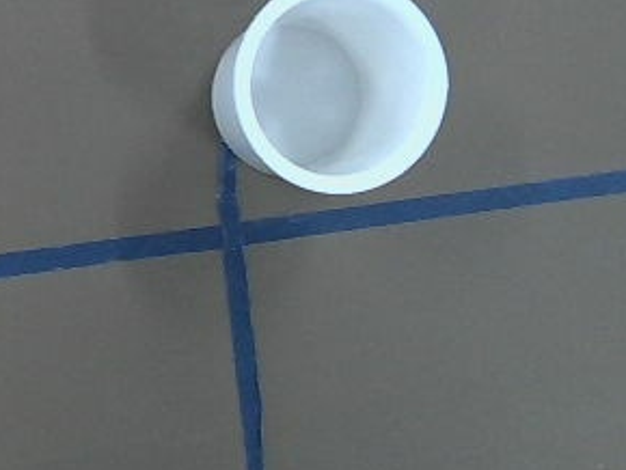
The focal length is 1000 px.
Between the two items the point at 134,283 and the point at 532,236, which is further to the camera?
the point at 532,236

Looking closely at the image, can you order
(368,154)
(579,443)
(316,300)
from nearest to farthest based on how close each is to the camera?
(368,154) < (316,300) < (579,443)

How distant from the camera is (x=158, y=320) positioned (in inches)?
16.02

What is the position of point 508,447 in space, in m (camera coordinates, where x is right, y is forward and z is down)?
(0.083, 0.455, 0.092)

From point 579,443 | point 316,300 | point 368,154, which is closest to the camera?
point 368,154

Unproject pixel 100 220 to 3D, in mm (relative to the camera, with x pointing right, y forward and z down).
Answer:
(-85, 397, -5)

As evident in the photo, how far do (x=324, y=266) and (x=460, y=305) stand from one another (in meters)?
0.063

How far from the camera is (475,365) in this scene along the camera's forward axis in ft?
1.470

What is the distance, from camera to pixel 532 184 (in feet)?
1.478

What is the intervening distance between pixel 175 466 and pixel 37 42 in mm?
182

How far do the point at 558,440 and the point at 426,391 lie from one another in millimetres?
65

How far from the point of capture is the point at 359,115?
41.8 cm

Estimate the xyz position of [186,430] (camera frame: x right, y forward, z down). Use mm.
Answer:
(-52, 413, 80)

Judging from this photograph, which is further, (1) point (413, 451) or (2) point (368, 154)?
(1) point (413, 451)

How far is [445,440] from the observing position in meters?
0.446

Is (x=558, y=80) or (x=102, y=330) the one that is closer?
(x=102, y=330)

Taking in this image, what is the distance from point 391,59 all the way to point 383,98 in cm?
1.8

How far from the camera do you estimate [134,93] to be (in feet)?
1.307

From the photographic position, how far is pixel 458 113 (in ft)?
1.440

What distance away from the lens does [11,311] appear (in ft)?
1.277

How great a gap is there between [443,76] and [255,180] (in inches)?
3.63

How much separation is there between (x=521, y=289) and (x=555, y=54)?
0.337ft

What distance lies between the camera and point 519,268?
0.451 meters
